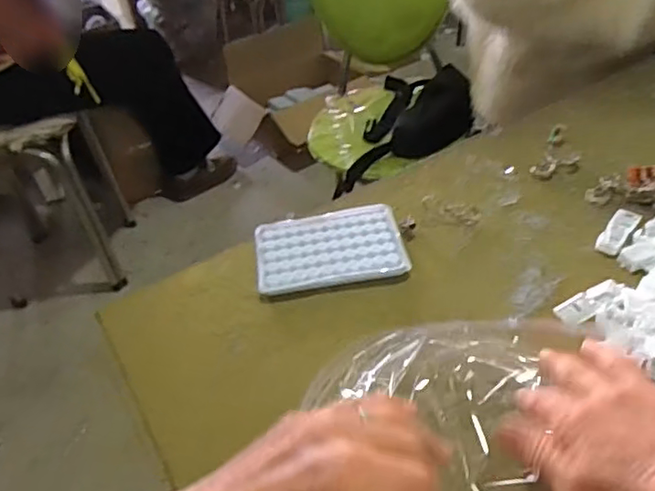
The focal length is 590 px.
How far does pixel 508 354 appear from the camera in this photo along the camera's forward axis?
41.3 centimetres

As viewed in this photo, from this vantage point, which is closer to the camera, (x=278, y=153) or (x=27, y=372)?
(x=27, y=372)

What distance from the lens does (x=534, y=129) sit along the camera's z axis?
67.7 cm

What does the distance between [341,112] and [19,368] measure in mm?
966

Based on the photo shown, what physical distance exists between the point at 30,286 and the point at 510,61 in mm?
1410

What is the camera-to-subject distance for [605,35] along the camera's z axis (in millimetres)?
778

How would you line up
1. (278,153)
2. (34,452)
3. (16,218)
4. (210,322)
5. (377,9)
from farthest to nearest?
(278,153) → (16,218) → (377,9) → (34,452) → (210,322)

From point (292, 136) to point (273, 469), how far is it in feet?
5.556

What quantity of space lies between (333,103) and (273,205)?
0.581 metres

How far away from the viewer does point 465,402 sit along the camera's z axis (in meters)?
0.400

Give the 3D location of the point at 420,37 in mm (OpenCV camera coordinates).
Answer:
(221, -496, 1421)

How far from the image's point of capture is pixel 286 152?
2.016 metres

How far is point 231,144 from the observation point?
2.000 metres

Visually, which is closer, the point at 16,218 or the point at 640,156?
the point at 640,156

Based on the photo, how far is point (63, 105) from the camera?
140.9cm

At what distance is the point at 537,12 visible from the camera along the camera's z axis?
79.8 centimetres

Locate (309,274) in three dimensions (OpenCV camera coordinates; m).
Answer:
(-0.015, 0.025, 0.511)

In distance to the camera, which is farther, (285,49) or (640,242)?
(285,49)

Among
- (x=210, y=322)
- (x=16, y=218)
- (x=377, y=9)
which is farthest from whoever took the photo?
(x=16, y=218)

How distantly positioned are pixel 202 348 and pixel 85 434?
0.973 m

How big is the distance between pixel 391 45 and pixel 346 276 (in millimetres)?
1031

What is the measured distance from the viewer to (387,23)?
138.0 cm

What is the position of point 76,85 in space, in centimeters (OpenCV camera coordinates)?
(-55.1, -35.0, 130.8)
